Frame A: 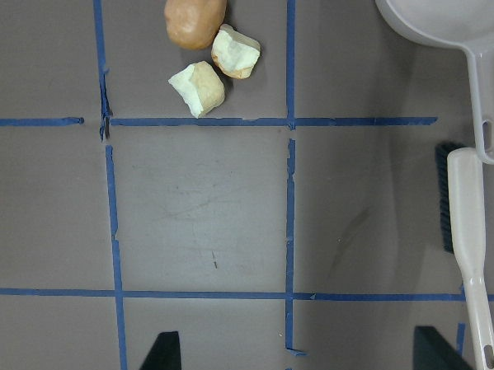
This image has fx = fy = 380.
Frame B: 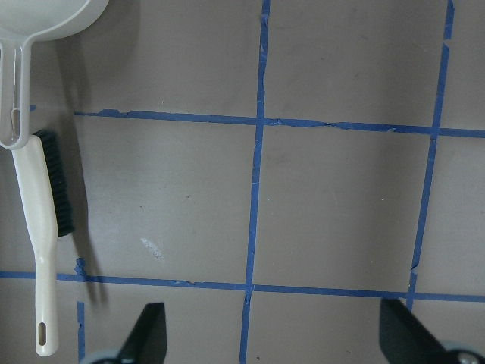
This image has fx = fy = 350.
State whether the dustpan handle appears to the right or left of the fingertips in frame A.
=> right
